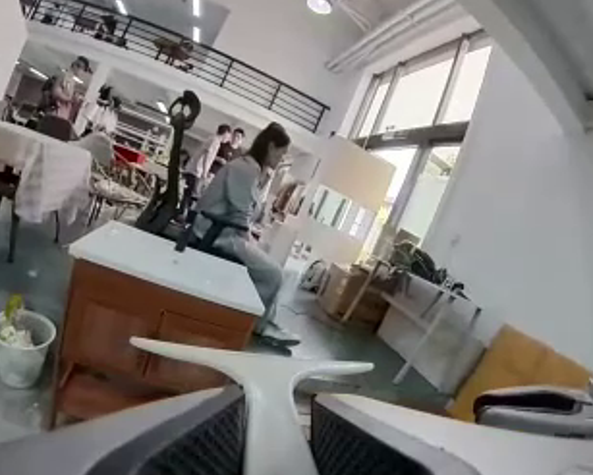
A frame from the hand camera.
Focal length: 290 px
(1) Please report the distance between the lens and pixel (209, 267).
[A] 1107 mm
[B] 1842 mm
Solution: A
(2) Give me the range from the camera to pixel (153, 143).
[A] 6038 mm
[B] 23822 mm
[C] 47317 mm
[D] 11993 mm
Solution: A
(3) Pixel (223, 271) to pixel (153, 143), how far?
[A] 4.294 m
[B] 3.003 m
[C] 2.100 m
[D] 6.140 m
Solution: D
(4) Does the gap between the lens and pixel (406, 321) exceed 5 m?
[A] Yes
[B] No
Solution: B
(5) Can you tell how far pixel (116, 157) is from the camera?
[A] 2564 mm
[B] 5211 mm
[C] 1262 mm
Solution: A
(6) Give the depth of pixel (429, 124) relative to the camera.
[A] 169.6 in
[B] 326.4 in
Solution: A
